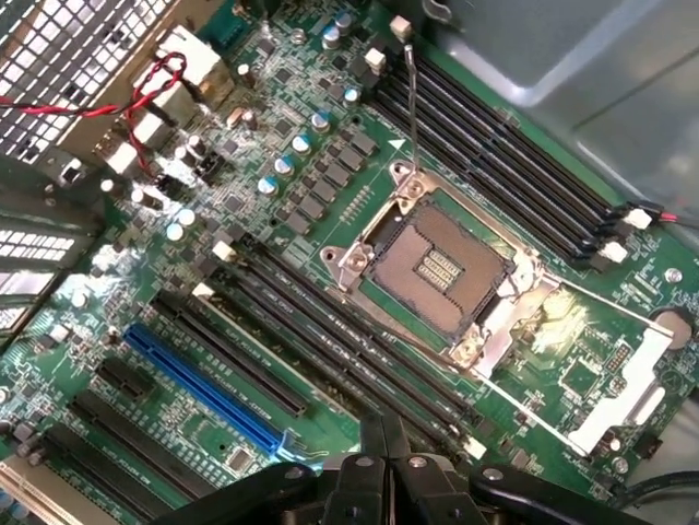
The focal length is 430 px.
[INFO] point (540, 246) depth from viewpoint: 8.7 inches
[INFO] depth at point (360, 187): 8.5 inches
[INFO] depth to point (259, 194): 8.5 inches
[INFO] depth of point (64, 128): 6.9 inches
[INFO] depth of point (121, 347): 8.3 inches
[INFO] point (521, 107) distance to camera: 8.6 inches
[INFO] measured distance point (121, 347) to point (540, 246): 8.5 inches
